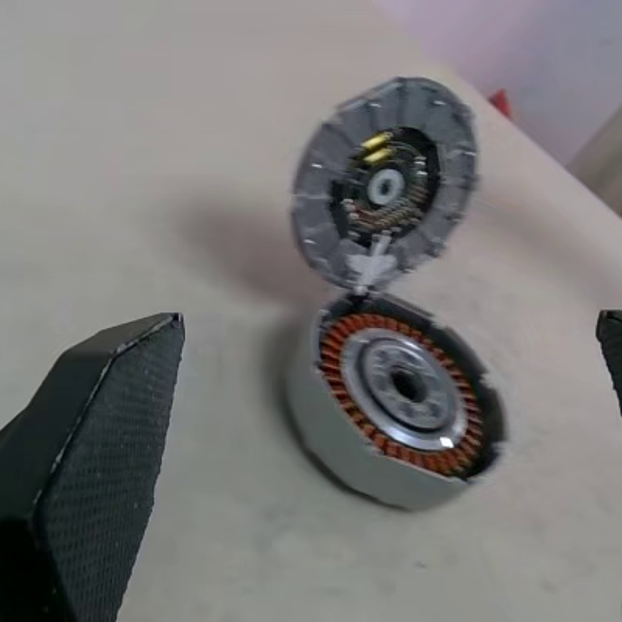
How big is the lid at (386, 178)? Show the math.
Real size ≈ 8.9 cm
Endpoints: (326, 279), (442, 85)
Size in pixels = √((442 - 326)² + (279 - 85)²) = 226 px
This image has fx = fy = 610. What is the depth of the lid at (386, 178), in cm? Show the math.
Distance from the camera = focal length · real size / size in pixels = 610 · 8.9 / 226 = 24.0 cm
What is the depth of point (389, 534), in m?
0.225
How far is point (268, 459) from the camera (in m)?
0.222
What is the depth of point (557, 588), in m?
0.246
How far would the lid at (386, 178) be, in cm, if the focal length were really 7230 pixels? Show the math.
Distance from the camera = focal length · real size / size in pixels = 7230 · 8.9 / 226 = 284.7 cm
